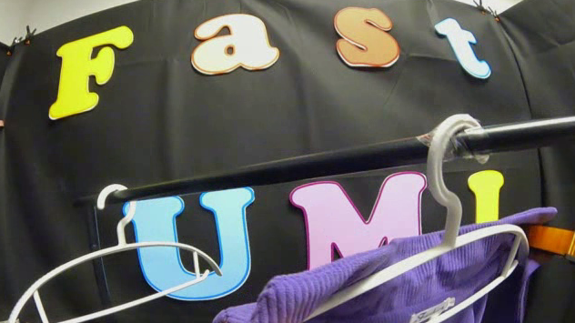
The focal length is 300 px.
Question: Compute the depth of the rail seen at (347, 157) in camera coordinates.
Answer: In this image, the depth of the rail seen at (347, 157) is roughly 184 mm.

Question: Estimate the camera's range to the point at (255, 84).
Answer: In this image, the depth of the point at (255, 84) is roughly 702 mm.

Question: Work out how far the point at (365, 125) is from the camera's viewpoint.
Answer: The distance from the camera to the point at (365, 125) is 680 mm.

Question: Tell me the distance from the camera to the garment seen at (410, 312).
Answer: Measured from the camera, the garment seen at (410, 312) is 163 mm away.

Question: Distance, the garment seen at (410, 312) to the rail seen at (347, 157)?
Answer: Between the garment seen at (410, 312) and the rail seen at (347, 157), the distance is 129 mm.

